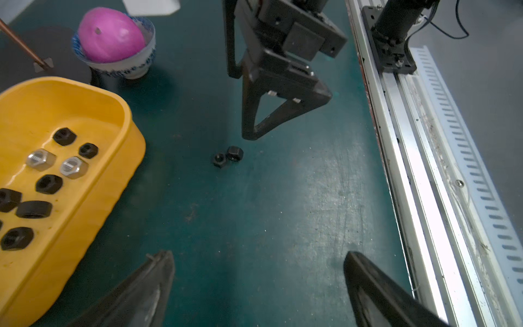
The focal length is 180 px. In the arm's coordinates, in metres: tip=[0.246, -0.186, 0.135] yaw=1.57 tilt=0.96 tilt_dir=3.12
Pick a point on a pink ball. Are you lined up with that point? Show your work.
Pink ball: pixel (113, 39)
Going straight down, the gripper lands at: (255, 262)
Offset right in the image ≈ -0.191 m
Offset up in the image ≈ 0.243 m
Image right, in the arm's axes = (cos(yaw), sin(yaw)) = (cos(1.57), sin(1.57)) = (0.001, 1.000)
Image up, in the arm's axes = (-sin(yaw), cos(yaw)) = (-1.000, 0.001)
Move = offset right · image right + offset up · image up = -0.191 · (0.001, 1.000) + 0.243 · (-1.000, 0.001) = (-0.243, -0.191) m
Goal = tip + move = (0.246, -0.186) + (-0.243, -0.191) = (0.003, -0.377) m
Distance to move = √((-0.243)² + (-0.191)²) = 0.309 m
Lined up (within 0.02 m)? 0.309 ≥ 0.02, so no
